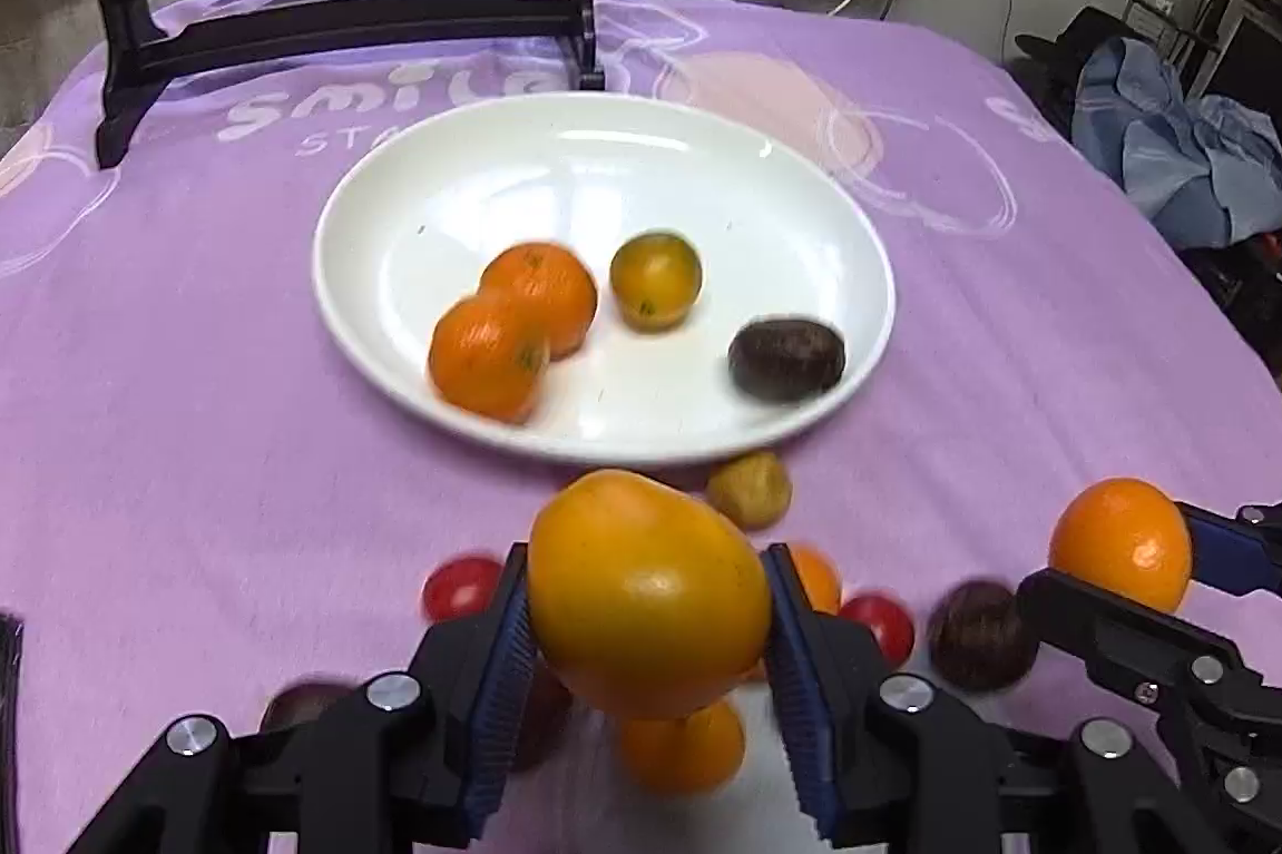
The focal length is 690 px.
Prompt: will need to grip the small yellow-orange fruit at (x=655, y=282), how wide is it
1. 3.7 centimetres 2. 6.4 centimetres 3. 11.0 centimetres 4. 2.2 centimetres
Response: 1

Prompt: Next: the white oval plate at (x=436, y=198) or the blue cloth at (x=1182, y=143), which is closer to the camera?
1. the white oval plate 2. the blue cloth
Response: 1

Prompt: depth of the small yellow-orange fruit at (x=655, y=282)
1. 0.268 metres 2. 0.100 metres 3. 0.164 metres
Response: 1

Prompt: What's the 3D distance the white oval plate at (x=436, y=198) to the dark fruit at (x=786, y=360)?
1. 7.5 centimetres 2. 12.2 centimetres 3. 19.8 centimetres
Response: 3

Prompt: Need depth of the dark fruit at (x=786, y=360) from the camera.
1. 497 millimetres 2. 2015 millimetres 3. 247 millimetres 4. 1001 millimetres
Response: 3

